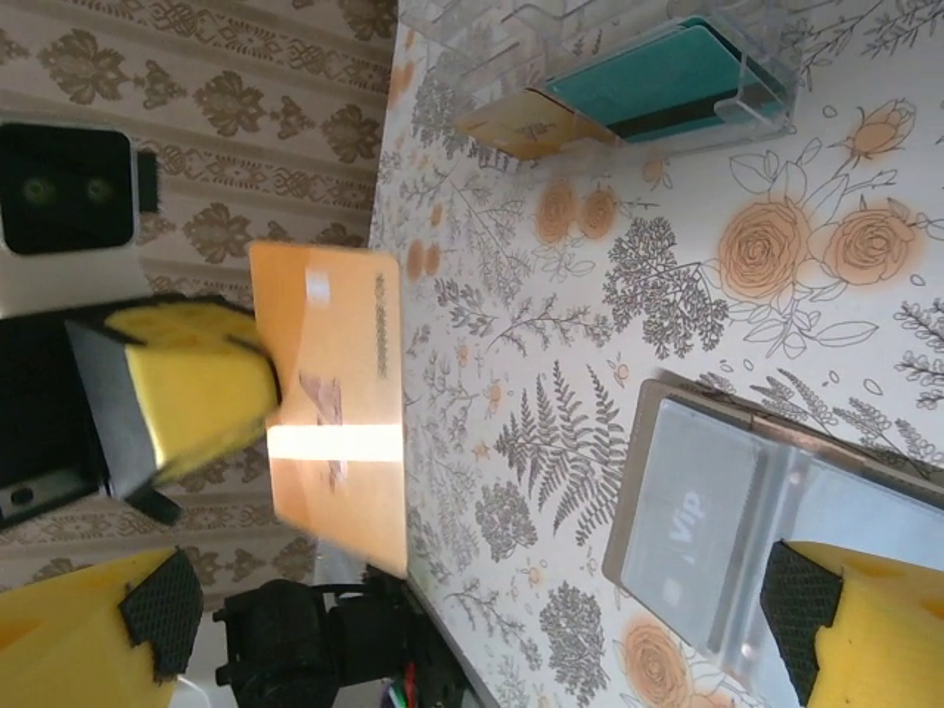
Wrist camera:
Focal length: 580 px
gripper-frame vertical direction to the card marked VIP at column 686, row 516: Down.
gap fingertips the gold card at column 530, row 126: 284 mm.
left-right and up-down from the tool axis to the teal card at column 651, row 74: 71 mm to the right and 76 mm up.
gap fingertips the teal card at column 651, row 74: 216 mm.
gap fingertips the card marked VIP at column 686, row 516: 180 mm.
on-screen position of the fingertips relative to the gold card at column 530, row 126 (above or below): Below.
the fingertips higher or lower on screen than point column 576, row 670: Higher.
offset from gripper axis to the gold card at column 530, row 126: 31 mm to the right and 51 mm up.
